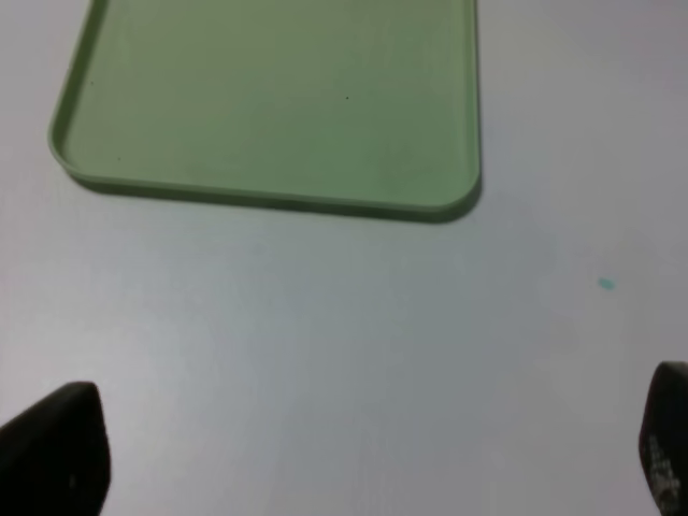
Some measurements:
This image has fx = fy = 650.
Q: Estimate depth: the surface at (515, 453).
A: 34.9 cm
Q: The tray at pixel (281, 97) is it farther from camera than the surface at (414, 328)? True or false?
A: True
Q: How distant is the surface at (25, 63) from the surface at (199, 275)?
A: 19.9 cm
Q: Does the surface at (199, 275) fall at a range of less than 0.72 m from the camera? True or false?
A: True
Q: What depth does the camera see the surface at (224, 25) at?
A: 46.8 cm
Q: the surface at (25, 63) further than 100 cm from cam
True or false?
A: False
